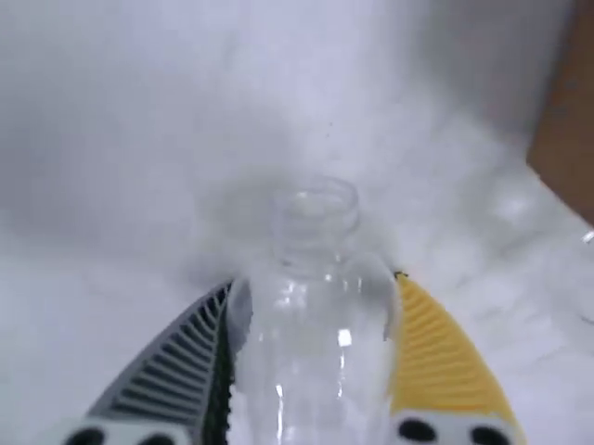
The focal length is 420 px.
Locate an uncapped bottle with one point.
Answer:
[312, 361]

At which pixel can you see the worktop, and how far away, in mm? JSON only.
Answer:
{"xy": [140, 138], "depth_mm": 103}

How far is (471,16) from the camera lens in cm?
8.9

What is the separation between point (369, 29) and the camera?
9.0cm

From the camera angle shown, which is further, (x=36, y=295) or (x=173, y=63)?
(x=36, y=295)

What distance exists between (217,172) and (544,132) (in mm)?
79

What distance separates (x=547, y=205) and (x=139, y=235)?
4.34 inches

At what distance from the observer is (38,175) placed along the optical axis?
108mm

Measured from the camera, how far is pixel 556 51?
3.61 inches

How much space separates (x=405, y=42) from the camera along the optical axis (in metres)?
0.091

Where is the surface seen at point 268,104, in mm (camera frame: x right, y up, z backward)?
(-7, 28, -98)

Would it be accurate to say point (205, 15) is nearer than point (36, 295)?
Yes

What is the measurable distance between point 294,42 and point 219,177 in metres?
0.038

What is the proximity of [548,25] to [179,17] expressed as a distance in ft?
0.257

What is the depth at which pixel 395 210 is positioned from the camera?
112mm

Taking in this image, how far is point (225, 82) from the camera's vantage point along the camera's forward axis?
0.096 meters

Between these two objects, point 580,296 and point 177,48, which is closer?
point 177,48

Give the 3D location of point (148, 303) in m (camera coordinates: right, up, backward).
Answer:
(-0.046, -0.024, -0.128)

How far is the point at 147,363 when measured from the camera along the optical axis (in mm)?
105
